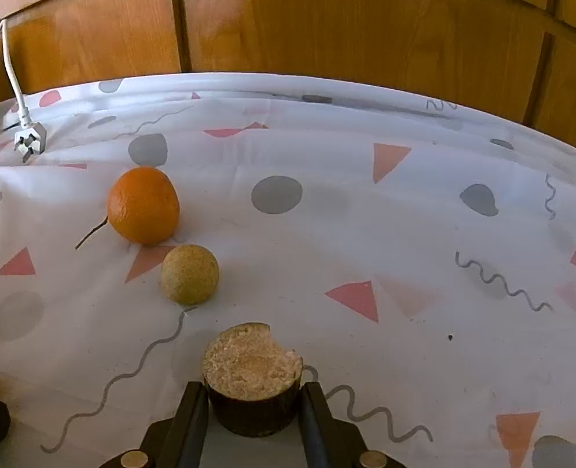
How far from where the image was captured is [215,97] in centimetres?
34.4

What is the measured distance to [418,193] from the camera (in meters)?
0.223

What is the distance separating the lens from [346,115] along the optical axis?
31.0 cm

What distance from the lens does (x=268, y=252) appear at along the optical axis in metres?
0.178

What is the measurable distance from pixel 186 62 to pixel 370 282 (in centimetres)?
32.5

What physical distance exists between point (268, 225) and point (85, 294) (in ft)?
0.337

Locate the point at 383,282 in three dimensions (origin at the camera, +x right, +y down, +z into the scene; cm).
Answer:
(4.6, 2.2, 16.7)

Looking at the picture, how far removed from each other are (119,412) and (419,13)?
1.295ft

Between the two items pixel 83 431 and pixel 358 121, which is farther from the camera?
pixel 358 121

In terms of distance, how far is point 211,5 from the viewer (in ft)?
1.025

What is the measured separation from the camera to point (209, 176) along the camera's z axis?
0.749 feet

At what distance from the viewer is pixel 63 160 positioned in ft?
0.780

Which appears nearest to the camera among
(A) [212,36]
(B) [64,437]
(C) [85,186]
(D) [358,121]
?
(B) [64,437]

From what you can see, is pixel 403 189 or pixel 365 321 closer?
pixel 365 321

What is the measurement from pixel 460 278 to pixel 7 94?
0.582 meters

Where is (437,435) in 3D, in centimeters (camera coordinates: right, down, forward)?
(5.8, 7.1, 10.8)

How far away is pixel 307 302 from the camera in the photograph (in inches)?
6.13

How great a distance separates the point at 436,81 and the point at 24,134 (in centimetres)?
41.6

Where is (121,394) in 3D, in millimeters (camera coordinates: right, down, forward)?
(-62, 59, 113)

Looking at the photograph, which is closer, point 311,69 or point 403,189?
point 403,189

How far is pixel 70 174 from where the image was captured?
0.220m

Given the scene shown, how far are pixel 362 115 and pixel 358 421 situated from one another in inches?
10.57

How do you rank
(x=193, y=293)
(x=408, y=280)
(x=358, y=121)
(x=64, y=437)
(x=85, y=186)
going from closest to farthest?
(x=64, y=437), (x=193, y=293), (x=408, y=280), (x=85, y=186), (x=358, y=121)
